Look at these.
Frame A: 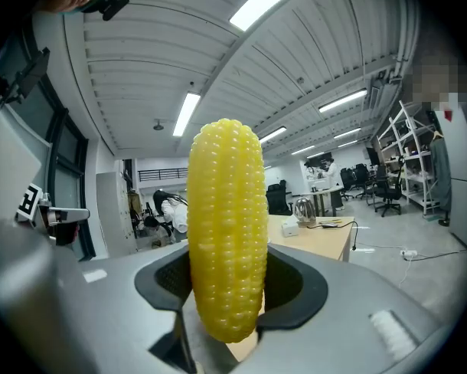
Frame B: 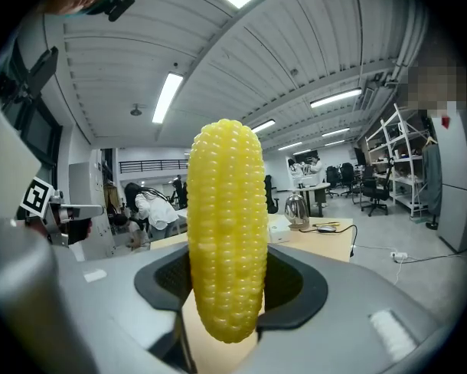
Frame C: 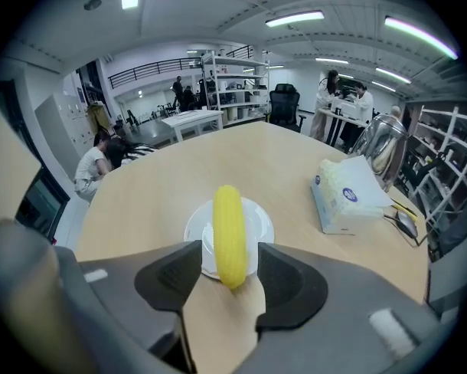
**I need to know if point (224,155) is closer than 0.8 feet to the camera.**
No

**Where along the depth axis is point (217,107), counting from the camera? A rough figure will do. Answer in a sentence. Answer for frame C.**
Seen from the camera, point (217,107) lies at a depth of 8 feet.

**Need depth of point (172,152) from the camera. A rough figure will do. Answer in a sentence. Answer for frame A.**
Point (172,152) sits 11 feet from the camera.

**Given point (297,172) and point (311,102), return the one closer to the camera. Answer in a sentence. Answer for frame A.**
Comparing how far point (297,172) and point (311,102) are from the camera, the nearer is point (311,102).

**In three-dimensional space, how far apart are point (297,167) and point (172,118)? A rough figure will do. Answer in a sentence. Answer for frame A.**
Point (172,118) lies at a distance from point (297,167) of about 16 feet.

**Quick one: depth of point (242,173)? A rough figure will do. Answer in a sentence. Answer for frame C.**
By my estimate, point (242,173) is 1 foot from the camera.

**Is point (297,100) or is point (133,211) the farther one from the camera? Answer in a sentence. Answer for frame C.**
Looking at point (297,100) and point (133,211), the one further back is point (297,100).

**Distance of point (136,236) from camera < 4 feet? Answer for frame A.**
No

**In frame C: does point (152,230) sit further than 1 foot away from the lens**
No

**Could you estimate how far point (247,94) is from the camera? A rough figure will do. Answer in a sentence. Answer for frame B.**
The image puts point (247,94) at a depth of 7 feet.

